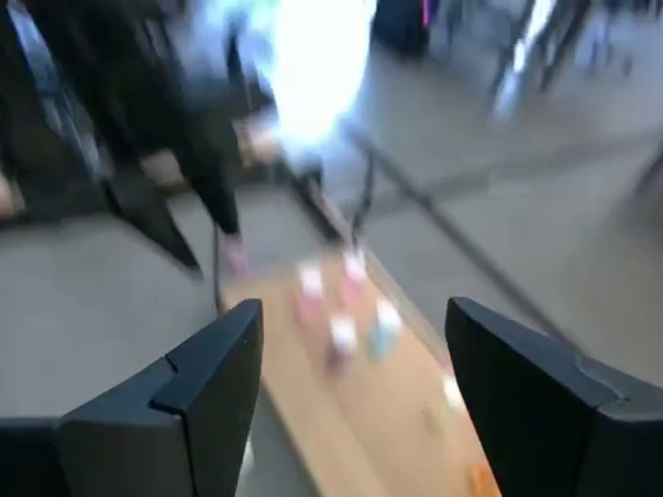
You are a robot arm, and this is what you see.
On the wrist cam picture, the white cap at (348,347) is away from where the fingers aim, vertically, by 197 mm down.
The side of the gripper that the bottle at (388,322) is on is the right.
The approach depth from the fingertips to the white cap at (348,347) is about 291 mm.
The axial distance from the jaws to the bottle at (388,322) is 322 mm.
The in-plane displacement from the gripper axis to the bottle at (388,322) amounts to 61 mm right and 186 mm down.
